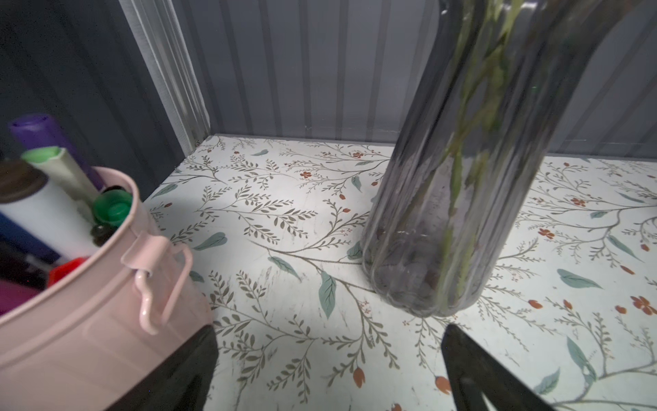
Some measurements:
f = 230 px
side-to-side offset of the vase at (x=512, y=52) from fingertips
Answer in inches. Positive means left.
-2.6
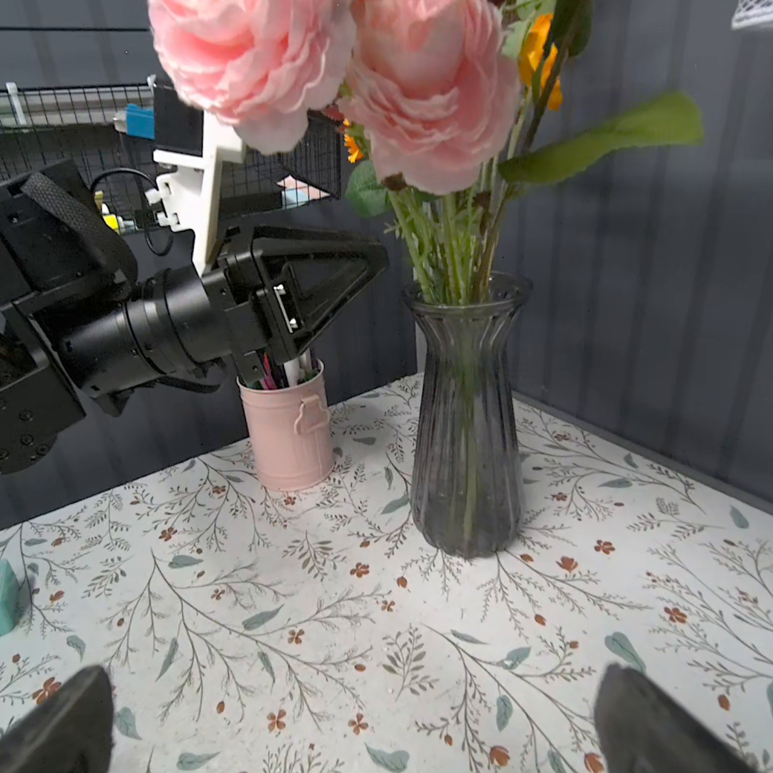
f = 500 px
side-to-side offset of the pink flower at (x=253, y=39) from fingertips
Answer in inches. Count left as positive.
1.5
